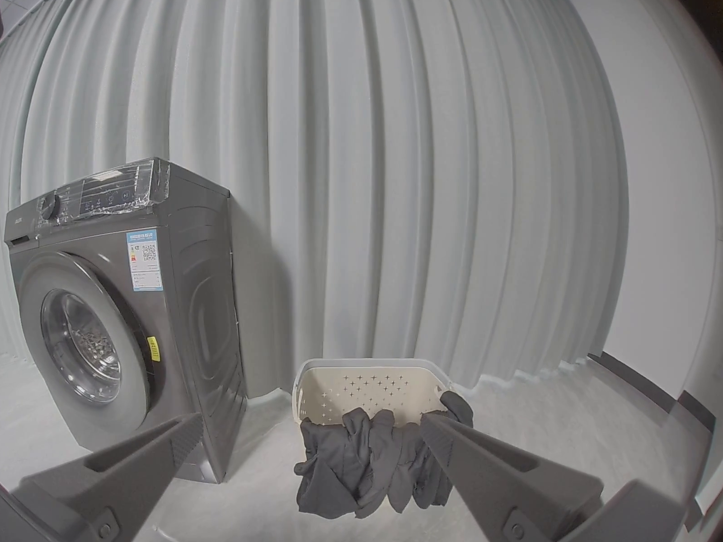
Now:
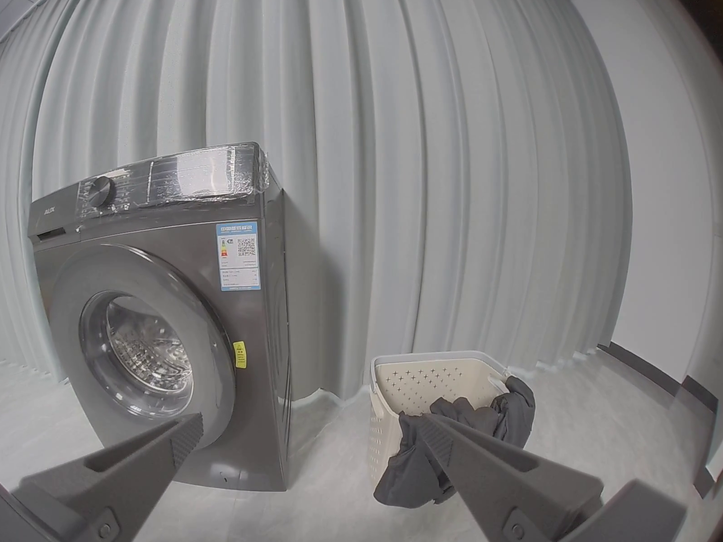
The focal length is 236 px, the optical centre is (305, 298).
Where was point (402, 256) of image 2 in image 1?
[354, 257]
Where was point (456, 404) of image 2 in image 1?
[374, 416]
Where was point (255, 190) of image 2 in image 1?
[152, 201]
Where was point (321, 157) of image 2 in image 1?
[272, 158]
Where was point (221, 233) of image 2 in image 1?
[130, 241]
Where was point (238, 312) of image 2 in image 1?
[148, 310]
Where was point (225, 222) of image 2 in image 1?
[133, 231]
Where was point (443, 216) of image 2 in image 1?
[401, 215]
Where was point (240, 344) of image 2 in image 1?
[152, 339]
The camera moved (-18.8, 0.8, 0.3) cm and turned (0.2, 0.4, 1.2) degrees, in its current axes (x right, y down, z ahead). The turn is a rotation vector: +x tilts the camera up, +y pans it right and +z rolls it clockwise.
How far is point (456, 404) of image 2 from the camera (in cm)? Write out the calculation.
In image 1: (374, 416)
Lens distortion: too large to triangulate
Depth by eye: about 44.0 cm
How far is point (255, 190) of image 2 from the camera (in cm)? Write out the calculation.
In image 1: (152, 201)
Lens distortion: too large to triangulate
Depth by eye: about 33.5 cm
